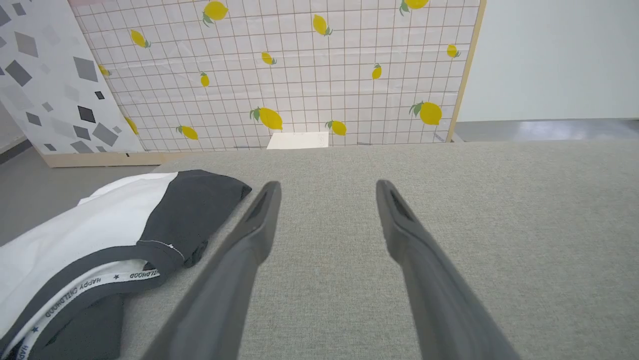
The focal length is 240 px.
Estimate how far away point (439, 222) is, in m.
0.267
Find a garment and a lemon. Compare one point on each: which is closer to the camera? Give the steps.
Garment: at (150, 216), depth ~ 24.3 cm
Lemon: at (271, 120), depth ~ 93.1 cm
Compare the depths: 24.3 < 93.1
Closer to the camera: garment
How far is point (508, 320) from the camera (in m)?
0.184
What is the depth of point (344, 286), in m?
0.217
